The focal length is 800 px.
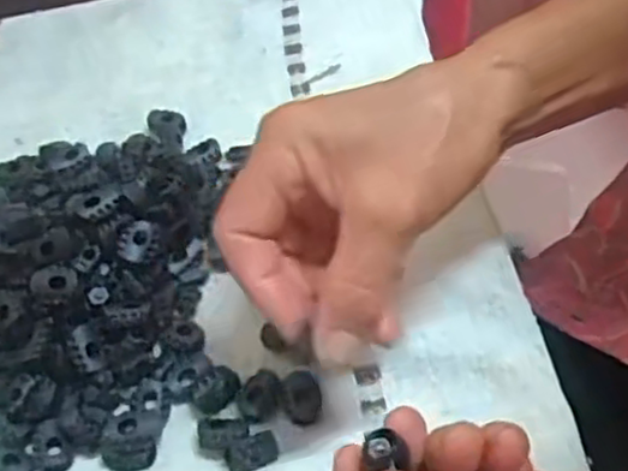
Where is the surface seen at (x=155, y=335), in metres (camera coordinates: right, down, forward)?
(-0.072, 0.045, 0.375)

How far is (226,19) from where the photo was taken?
0.518m

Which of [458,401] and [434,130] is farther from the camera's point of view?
[458,401]

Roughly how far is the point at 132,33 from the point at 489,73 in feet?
0.985

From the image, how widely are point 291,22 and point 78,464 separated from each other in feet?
0.953

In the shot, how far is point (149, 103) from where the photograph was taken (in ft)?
1.589

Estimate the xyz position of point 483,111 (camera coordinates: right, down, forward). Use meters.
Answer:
(0.062, -0.046, 0.288)

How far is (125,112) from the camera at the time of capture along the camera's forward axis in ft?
1.581

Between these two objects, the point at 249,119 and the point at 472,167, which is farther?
the point at 249,119

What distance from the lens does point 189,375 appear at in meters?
0.369

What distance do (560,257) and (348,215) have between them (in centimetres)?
23.8

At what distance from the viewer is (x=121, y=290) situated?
15.03 inches

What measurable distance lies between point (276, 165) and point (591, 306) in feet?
0.739

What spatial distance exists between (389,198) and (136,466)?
0.542ft

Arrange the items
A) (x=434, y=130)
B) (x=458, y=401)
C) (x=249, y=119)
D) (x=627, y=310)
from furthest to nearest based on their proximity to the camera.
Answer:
(x=249, y=119)
(x=627, y=310)
(x=458, y=401)
(x=434, y=130)

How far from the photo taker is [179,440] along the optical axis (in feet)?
1.183

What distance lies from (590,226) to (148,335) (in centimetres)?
28.0

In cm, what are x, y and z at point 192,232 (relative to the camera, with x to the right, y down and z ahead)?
(-6.1, -0.2, 41.0)

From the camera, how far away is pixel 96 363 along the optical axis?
1.208ft

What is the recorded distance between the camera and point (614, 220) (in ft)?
1.555

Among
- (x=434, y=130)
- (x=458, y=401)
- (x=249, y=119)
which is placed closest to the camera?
(x=434, y=130)

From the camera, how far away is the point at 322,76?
47.6cm

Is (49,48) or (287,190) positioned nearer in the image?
(287,190)
